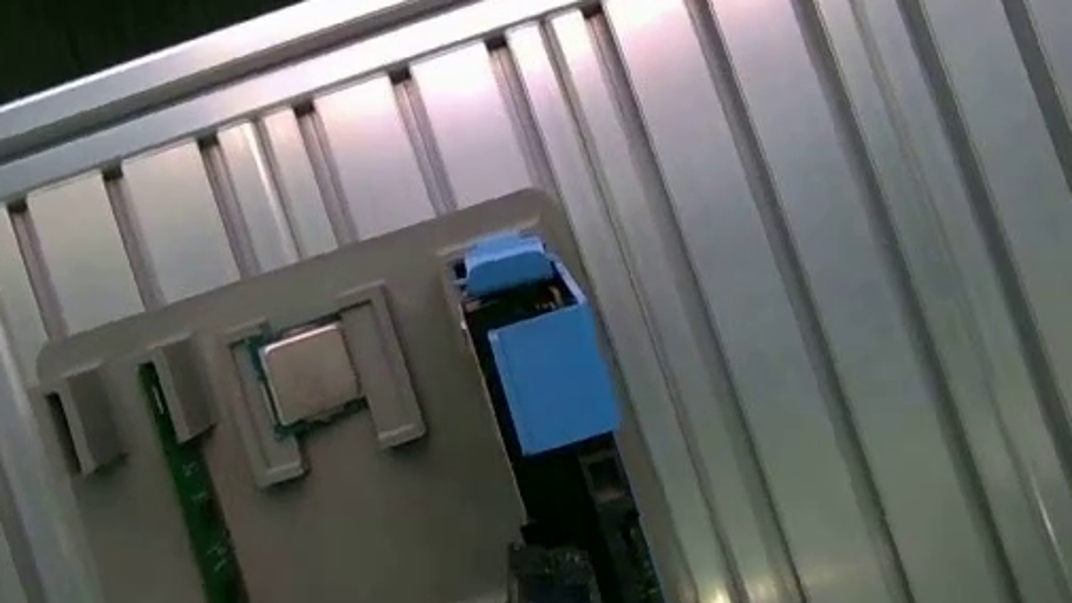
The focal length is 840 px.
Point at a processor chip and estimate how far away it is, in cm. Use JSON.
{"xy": [308, 370], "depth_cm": 30.7}
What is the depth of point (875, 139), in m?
0.33
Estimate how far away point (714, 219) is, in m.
0.33
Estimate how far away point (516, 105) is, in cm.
33.1
